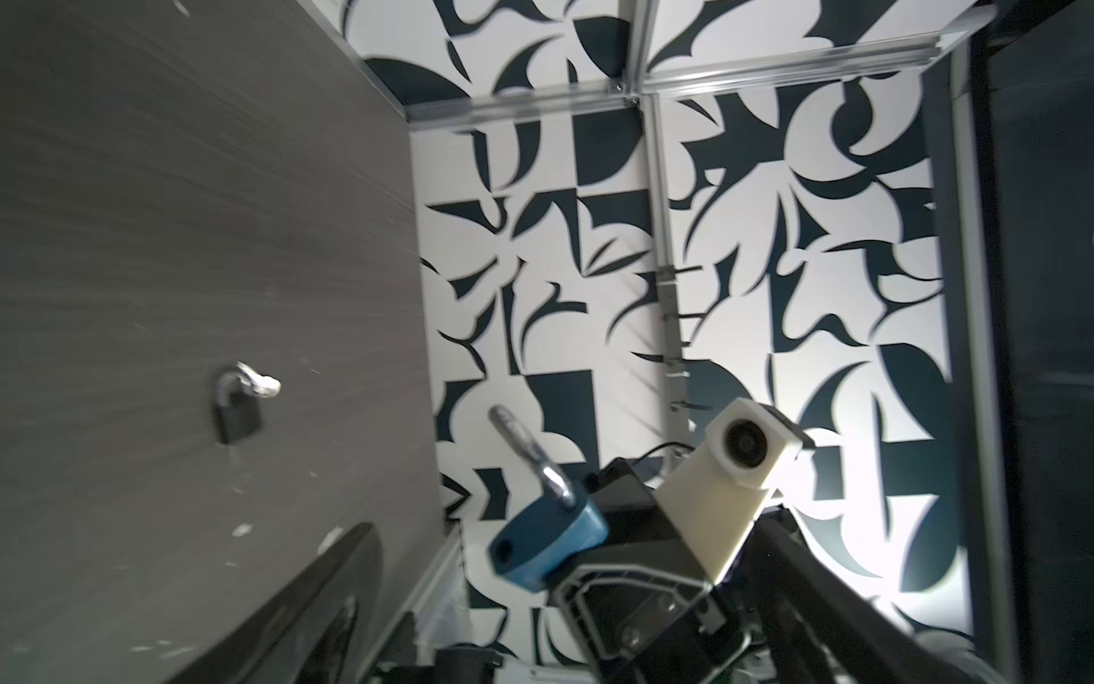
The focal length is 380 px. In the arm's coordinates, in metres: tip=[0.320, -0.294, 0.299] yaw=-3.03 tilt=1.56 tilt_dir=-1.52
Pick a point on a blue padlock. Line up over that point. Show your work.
Blue padlock: at (560, 525)
Where the gripper would land: left of the picture
Error right in the picture ≈ 0.024 m
Error up in the picture ≈ 0.022 m
Picture right, in the arm's axes = (cos(yaw), sin(yaw)) = (cos(-3.03), sin(-3.03)) = (-0.994, -0.111)
Picture up, in the arm's axes = (-sin(yaw), cos(yaw)) = (0.111, -0.994)
Move = error right * picture right + error up * picture up = 0.024 * (-0.994, -0.111) + 0.022 * (0.111, -0.994) = (-0.021, -0.025) m
Target = tip + move = (0.320, -0.294) + (-0.021, -0.025) = (0.299, -0.319) m
Length of the move = sqrt((-0.021)^2 + (-0.025)^2) = 0.033 m
Lined up before the move (within 0.02 m)? 0.033 >= 0.02, so no
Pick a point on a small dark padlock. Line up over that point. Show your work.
Small dark padlock: at (241, 388)
Where the gripper would land: left of the picture
Error right in the picture ≈ 0.070 m
Error up in the picture ≈ 0.200 m
Picture right, in the arm's axes = (cos(yaw), sin(yaw)) = (cos(-3.03), sin(-3.03)) = (-0.994, -0.111)
Picture up, in the arm's axes = (-sin(yaw), cos(yaw)) = (0.111, -0.994)
Move = error right * picture right + error up * picture up = 0.070 * (-0.994, -0.111) + 0.200 * (0.111, -0.994) = (-0.047, -0.207) m
Target = tip + move = (0.320, -0.294) + (-0.047, -0.207) = (0.273, -0.501) m
Length of the move = sqrt((-0.047)^2 + (-0.207)^2) = 0.212 m
Lined up before the move (within 0.02 m)? 0.212 >= 0.02, so no
